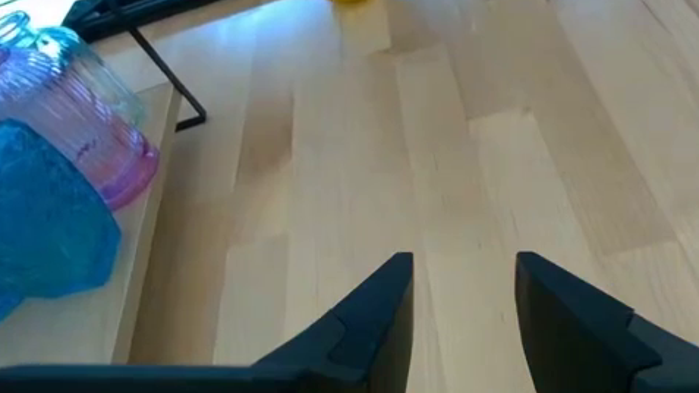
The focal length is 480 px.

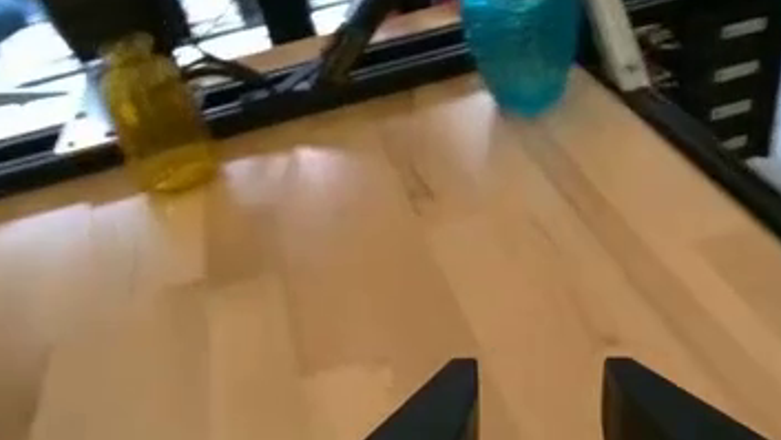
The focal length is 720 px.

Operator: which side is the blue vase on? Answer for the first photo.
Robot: Left
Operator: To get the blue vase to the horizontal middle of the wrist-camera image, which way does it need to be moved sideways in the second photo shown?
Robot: Left
